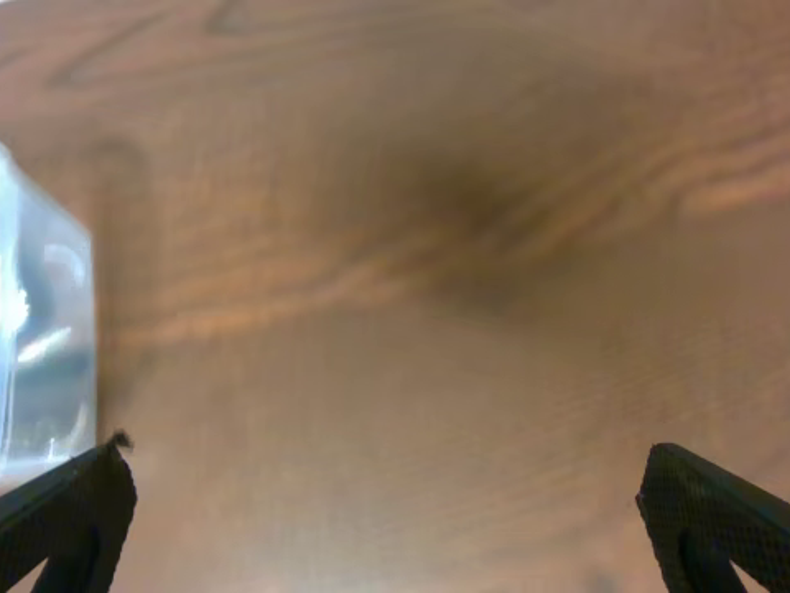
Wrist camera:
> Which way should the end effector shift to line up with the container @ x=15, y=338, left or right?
Left.
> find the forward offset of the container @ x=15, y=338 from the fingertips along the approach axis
Roughly 159 millimeters.
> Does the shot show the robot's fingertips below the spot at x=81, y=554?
No.
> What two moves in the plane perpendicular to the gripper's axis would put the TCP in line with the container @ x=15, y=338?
185 millimeters to the left, 59 millimeters down.
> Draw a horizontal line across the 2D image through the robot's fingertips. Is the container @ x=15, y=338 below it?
No.
